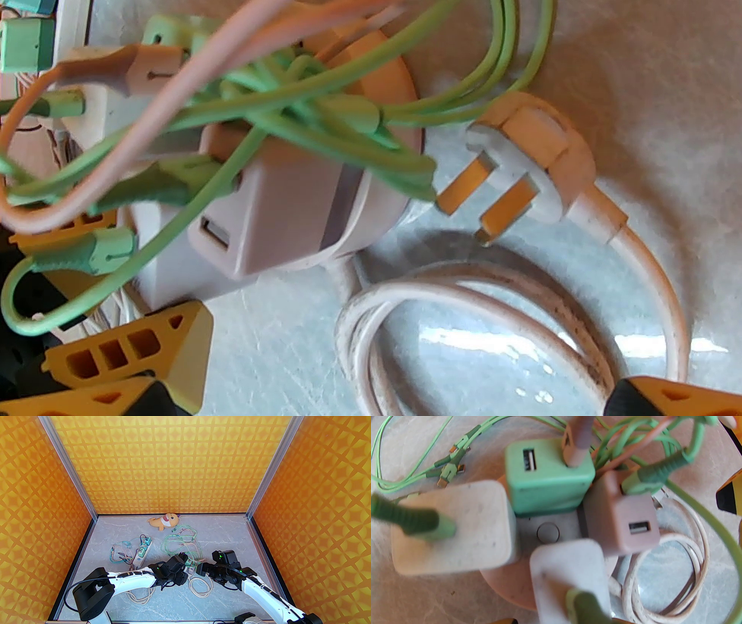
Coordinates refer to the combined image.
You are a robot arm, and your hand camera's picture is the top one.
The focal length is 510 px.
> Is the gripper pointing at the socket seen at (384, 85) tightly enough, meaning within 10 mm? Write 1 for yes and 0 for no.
0
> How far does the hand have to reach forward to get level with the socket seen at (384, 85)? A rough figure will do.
10 cm
